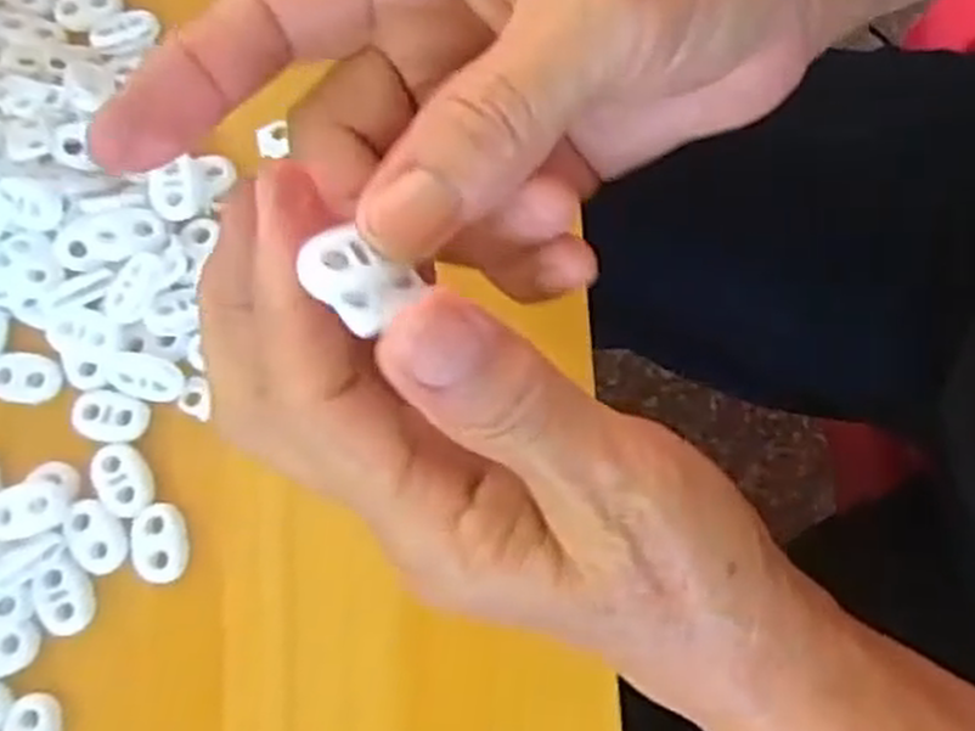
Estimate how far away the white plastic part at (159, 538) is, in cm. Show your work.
Edges: (159, 502), (159, 585)
Actual size ≈ 2.4 cm
Apparent size = 585 - 502 = 83 px
Focal length ≈ 970 px
Depth = focal length * actual size / apparent size = 970 * 2.4 / 83 = 28.0 cm
